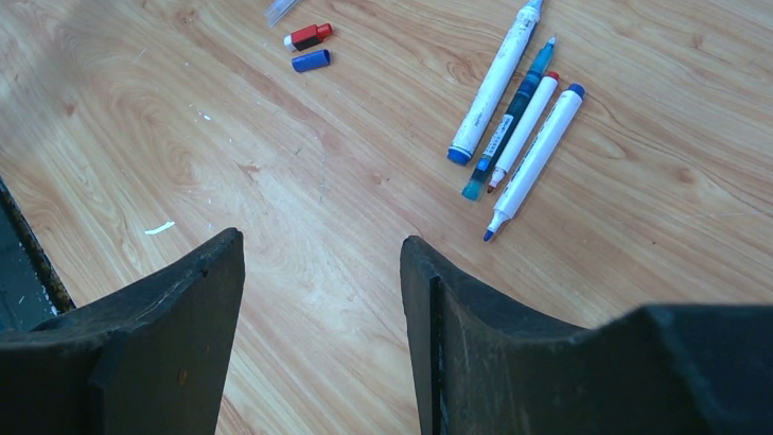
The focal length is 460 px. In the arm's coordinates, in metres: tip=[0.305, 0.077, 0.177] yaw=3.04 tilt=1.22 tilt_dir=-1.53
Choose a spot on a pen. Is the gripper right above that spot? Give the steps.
Pen: pixel (566, 105)
Going straight down, the gripper lands at: (422, 288)
Error right in the picture ≈ 0.098 m
Error up in the picture ≈ 0.104 m
Picture right, in the arm's axes = (cos(yaw), sin(yaw)) = (cos(3.04), sin(3.04)) = (-0.995, 0.101)
Picture up, in the arm's axes = (-sin(yaw), cos(yaw)) = (-0.101, -0.995)
Move = error right × picture right + error up × picture up = 0.098 × (-0.995, 0.101) + 0.104 × (-0.101, -0.995) = (-0.108, -0.094) m
New position = tip + move = (0.305, 0.077) + (-0.108, -0.094) = (0.197, -0.017) m
Distance to move = √((-0.108)² + (-0.094)²) = 0.143 m
Lined up (within 0.02 m)? 0.143 ≥ 0.02, so no
